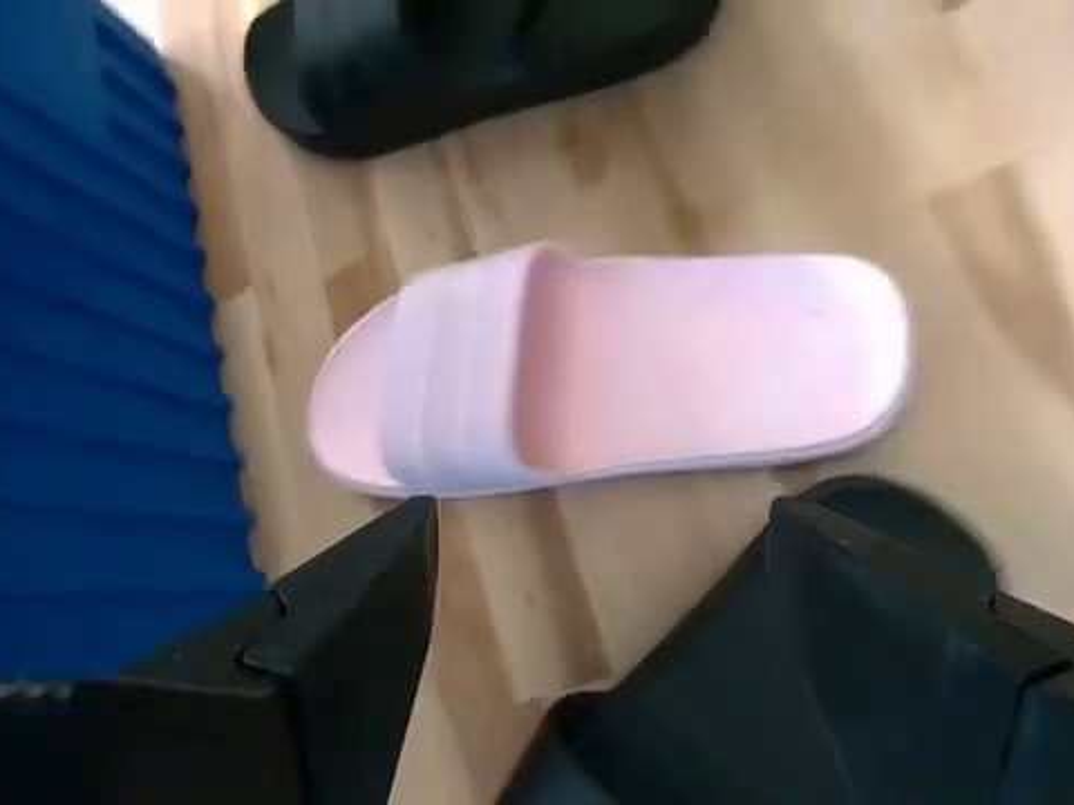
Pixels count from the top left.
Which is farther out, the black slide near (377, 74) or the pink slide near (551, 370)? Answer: The black slide.
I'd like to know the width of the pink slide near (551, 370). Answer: 8.6 centimeters.
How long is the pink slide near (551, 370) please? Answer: 24.6 centimeters.
